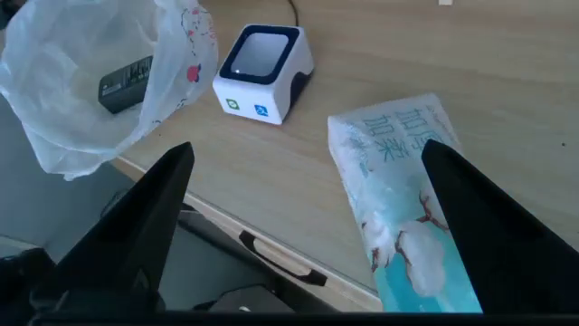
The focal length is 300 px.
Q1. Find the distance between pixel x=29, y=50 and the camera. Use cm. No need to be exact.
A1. approximately 44 cm

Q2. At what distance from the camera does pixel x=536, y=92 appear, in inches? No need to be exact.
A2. approximately 13 in

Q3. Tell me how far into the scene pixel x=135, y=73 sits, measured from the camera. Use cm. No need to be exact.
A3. approximately 48 cm

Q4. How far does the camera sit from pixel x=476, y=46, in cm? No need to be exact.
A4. approximately 37 cm

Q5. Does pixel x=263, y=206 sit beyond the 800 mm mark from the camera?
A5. no

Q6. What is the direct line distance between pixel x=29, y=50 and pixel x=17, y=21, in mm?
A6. approximately 39 mm

